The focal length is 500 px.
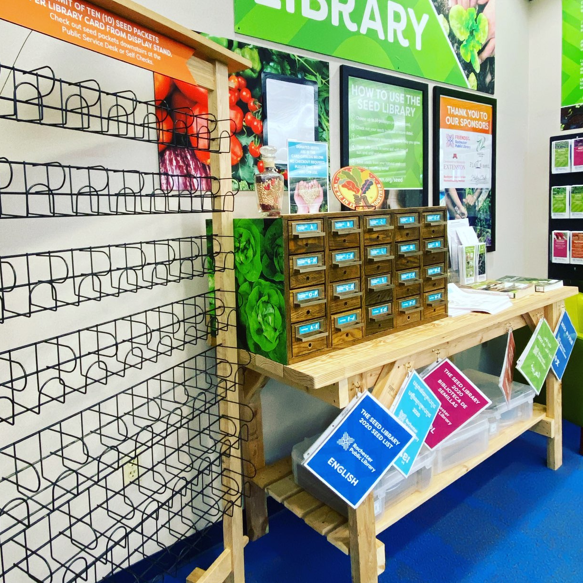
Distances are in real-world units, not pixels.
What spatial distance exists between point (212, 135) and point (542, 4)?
8.95 ft

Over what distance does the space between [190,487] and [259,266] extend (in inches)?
31.7

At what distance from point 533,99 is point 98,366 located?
3.09 m

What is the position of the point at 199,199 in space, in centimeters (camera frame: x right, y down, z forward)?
(-31, -31, 165)

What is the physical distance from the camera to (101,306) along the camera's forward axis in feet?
4.73

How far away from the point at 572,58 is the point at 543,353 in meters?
1.95

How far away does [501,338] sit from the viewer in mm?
2977

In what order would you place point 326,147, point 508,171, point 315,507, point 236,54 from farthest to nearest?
1. point 508,171
2. point 326,147
3. point 315,507
4. point 236,54

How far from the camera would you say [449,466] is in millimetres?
1843

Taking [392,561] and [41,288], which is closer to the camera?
[41,288]

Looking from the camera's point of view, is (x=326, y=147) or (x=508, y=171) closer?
(x=326, y=147)

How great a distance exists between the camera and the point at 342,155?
2.08m

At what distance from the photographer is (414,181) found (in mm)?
2451

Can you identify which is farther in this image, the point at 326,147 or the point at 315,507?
the point at 326,147

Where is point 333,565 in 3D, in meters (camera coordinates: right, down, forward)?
(0.14, 0.94, 1.72)

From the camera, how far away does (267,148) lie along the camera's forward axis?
1526 millimetres

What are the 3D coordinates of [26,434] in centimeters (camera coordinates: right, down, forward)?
(-71, 38, 131)

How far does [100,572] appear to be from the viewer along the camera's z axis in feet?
4.95

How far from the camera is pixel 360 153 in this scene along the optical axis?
216 centimetres

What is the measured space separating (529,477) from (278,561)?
47.5 inches

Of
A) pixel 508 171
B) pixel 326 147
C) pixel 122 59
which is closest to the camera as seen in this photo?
pixel 122 59

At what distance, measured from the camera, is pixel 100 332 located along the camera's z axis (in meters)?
1.37

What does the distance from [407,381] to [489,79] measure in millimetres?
2155
